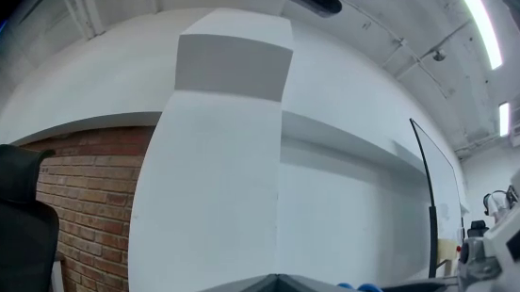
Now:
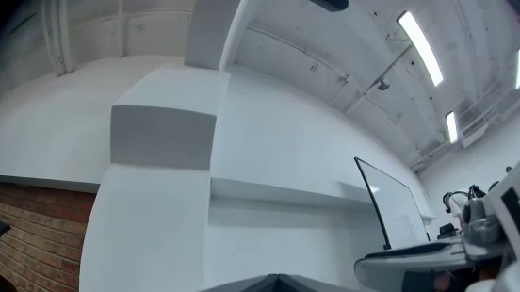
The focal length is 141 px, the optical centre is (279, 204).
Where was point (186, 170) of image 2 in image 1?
[258, 100]
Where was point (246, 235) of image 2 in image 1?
[304, 174]
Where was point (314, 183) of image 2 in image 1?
[371, 135]
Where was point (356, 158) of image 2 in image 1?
[411, 120]
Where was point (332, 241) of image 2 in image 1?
[378, 198]
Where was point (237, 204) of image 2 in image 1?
[297, 145]
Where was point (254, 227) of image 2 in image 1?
[312, 169]
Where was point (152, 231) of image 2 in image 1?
[226, 149]
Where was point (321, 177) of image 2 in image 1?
[377, 132]
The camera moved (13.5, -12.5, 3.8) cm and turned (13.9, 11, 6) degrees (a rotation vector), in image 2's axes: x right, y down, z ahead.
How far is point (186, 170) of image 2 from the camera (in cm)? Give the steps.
Match in image 1: (258, 100)
Lens distortion: too large to triangulate
Depth ≈ 45.1 cm
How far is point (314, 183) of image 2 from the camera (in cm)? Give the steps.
Match in image 1: (371, 135)
Lens distortion: too large to triangulate
Depth ≈ 76.9 cm
